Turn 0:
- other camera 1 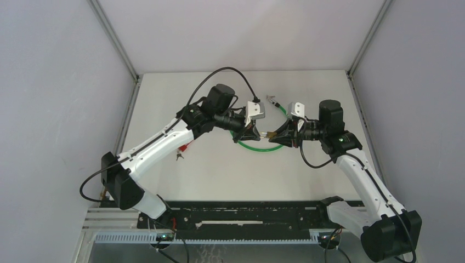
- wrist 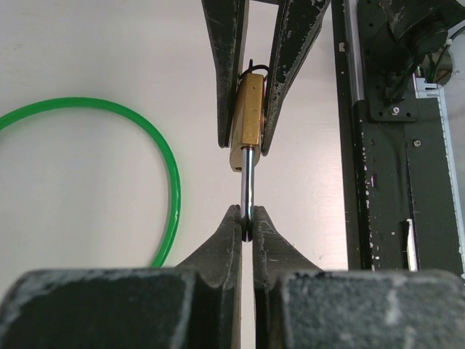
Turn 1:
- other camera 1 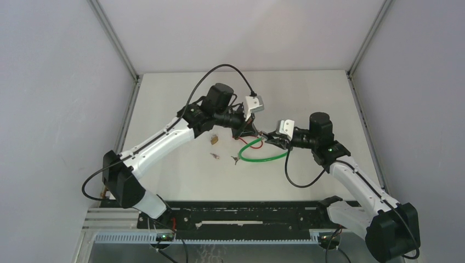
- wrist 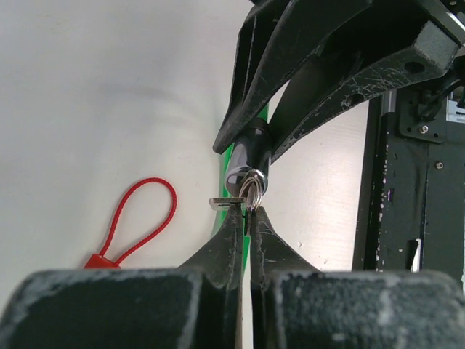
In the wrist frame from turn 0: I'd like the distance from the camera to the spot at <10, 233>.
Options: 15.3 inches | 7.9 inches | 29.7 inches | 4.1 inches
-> 15.3 inches
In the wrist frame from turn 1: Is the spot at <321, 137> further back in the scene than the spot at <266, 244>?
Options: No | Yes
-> Yes
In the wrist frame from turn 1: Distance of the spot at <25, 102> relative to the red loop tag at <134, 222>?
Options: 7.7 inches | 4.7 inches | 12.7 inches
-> 7.7 inches
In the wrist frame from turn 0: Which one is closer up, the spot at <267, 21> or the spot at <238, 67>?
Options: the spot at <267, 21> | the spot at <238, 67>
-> the spot at <238, 67>
